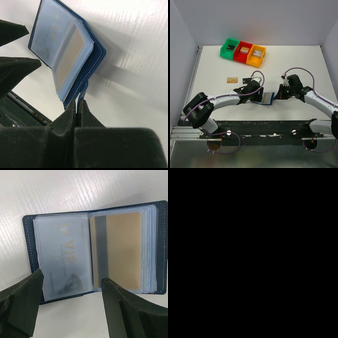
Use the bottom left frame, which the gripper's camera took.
### my fingertips and the holder seen at (161, 245): how far apart? Tell me briefly.
roughly 4.0 inches

### How far forward until the jaws are level with the tan-gold card seen at (122, 251)? Tell me briefly.
1.3 inches ahead.

### If I wanted my jaws lined up with the tan-gold card seen at (122, 251), how far would I slide sideways? Tell me briefly.
Looks like 2.2 inches to the right.

